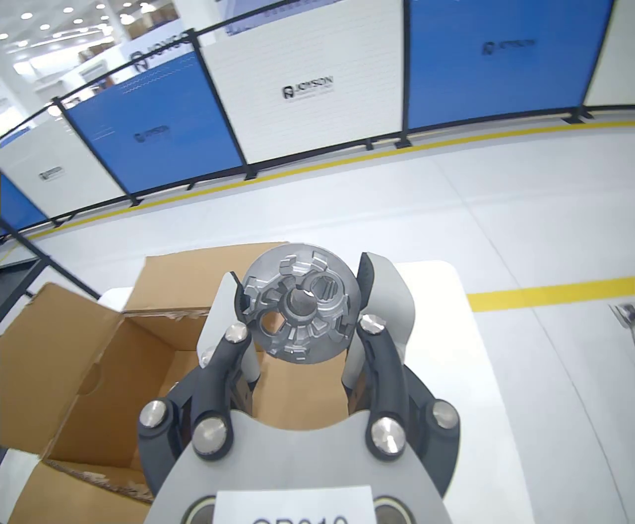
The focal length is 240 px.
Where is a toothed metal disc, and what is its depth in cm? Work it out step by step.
Pixel: (296, 322)
Opposite edges: (281, 360), (315, 246)
Size in pixels = sqrt((315 - 281)^2 + (360 - 246)^2) = 119 px
True size ≈ 5.6 cm
Distance = focal length * true size / size in pixels = 240 * 5.6 / 119 = 11.3 cm
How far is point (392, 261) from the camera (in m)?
1.331
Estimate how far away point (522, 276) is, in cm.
108.5
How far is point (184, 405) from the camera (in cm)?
7.5
